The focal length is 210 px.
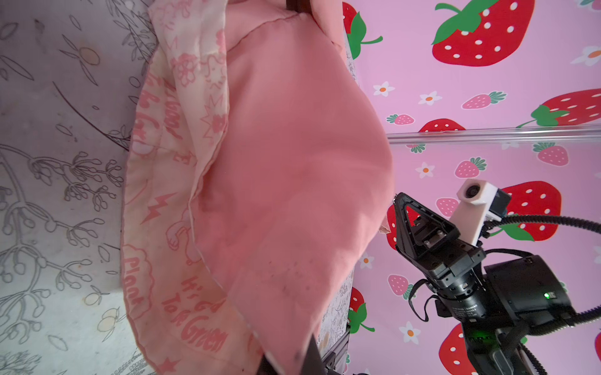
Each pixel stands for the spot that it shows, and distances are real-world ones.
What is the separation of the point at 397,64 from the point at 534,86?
0.349 metres

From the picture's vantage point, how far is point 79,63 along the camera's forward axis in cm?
11.6

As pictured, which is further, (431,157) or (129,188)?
(431,157)

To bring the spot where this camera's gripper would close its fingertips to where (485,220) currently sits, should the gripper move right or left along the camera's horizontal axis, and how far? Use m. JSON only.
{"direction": "right", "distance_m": 0.241}

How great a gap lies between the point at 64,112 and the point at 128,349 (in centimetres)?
14.8

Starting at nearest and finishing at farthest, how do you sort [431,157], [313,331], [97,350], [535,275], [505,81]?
[313,331], [97,350], [535,275], [505,81], [431,157]

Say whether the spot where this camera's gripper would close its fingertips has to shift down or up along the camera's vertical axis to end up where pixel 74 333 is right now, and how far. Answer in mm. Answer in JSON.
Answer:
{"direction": "down", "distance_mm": 24}

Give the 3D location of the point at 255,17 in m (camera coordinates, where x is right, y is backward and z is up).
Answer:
(-0.031, -0.174, 0.139)

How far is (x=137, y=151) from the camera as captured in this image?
14.0cm

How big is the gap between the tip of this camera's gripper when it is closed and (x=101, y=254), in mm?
125

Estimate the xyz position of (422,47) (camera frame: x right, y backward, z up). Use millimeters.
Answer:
(317, -510, 340)

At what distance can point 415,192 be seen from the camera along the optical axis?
803 millimetres

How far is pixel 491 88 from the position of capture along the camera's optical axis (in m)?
0.576

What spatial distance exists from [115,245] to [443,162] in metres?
0.951

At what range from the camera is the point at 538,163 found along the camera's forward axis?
66.0 centimetres

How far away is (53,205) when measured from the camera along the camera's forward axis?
112 millimetres

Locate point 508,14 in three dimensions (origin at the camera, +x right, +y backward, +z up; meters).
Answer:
(0.426, -0.416, 0.337)

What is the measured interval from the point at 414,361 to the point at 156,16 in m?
0.955

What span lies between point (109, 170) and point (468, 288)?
1.191 ft

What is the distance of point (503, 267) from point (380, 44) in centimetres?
50.6

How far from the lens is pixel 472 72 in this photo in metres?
0.547

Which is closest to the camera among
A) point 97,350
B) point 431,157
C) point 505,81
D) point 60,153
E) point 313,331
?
point 313,331

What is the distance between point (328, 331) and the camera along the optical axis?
56.2 centimetres

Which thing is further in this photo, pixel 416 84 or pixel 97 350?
pixel 416 84

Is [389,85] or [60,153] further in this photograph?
[389,85]

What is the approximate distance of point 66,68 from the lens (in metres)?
0.112

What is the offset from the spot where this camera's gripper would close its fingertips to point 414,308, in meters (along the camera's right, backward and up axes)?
(0.420, -0.621, -0.306)
